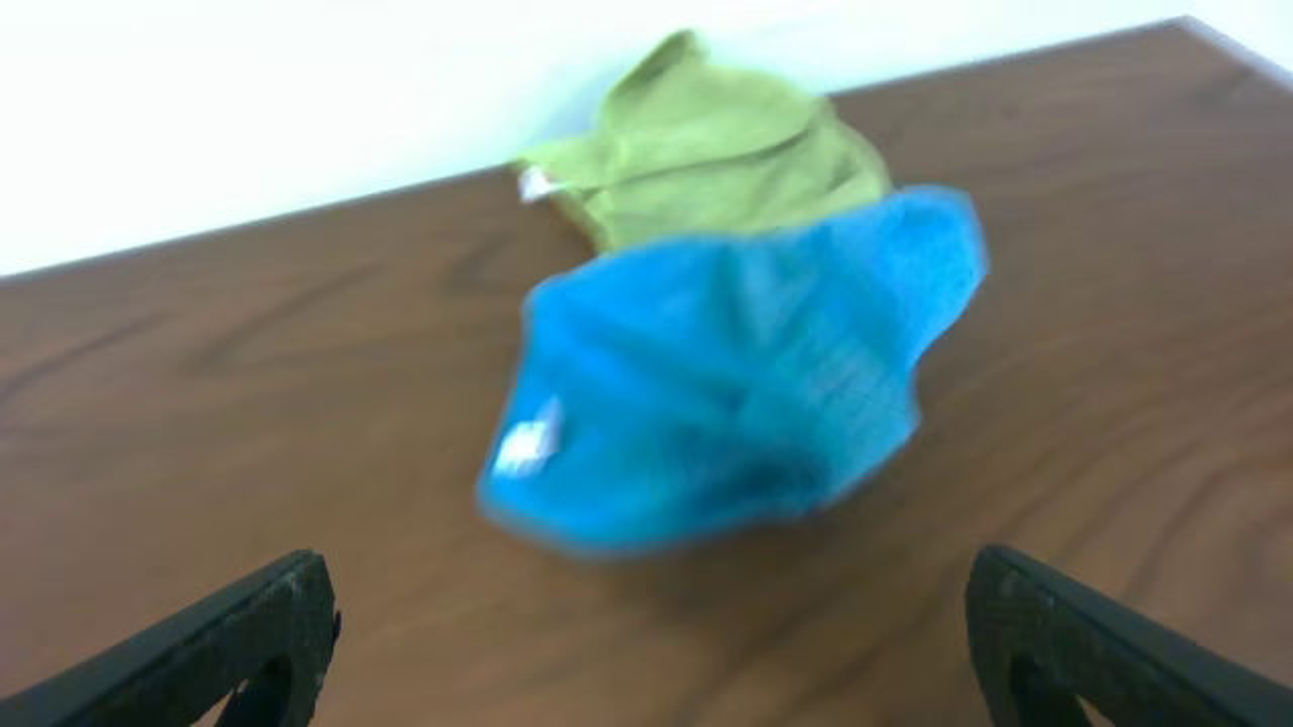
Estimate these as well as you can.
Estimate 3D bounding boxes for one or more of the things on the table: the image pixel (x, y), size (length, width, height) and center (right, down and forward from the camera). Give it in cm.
blue cloth: [702, 384], [22.4, 12.0, 5.7], [4.0, 0.2, 27.6] cm

